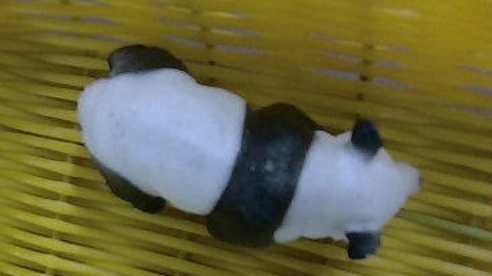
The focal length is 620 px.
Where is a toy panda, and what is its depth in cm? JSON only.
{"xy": [270, 179], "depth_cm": 13.3}
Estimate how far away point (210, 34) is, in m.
0.168
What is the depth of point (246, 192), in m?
0.134
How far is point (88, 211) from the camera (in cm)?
18.6
